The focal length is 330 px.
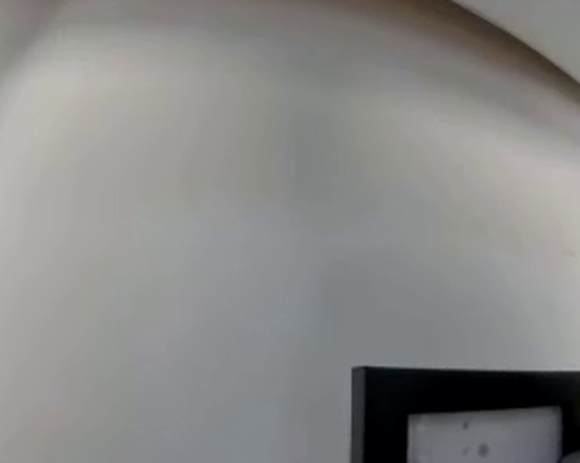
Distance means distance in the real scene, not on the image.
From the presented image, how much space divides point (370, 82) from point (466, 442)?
27.8cm

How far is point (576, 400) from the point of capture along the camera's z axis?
0.090 meters

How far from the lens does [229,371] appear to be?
0.573ft

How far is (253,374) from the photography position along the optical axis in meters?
0.175

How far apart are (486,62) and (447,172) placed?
17.8cm

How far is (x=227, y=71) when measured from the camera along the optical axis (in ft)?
0.879

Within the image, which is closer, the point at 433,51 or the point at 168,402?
the point at 168,402

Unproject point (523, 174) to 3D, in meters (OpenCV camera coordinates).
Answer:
(0.205, -0.064, 0.259)

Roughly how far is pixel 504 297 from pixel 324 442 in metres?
0.166

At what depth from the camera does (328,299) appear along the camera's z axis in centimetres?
19.6

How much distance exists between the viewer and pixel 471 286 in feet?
0.679

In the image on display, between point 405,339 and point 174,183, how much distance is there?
0.581ft

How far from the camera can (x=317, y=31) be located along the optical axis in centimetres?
29.9

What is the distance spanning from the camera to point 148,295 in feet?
0.627

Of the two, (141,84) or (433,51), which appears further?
(433,51)

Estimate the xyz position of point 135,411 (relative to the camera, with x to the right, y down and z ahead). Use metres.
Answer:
(-0.089, 0.091, 0.163)

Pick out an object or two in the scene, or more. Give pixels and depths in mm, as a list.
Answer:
- white wall [291,161]: 236 mm
